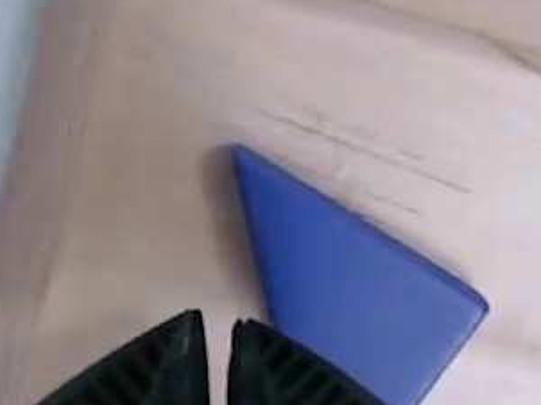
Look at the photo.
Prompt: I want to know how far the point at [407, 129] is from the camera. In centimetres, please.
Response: 13.1 cm.

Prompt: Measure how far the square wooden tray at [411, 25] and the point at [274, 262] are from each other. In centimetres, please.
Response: 4.3 cm.

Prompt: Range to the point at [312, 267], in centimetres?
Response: 13.2 cm.

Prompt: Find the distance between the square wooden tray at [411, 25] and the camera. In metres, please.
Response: 0.129 m.

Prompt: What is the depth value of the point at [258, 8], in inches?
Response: 5.0 in.

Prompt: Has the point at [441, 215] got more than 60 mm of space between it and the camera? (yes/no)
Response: Yes.

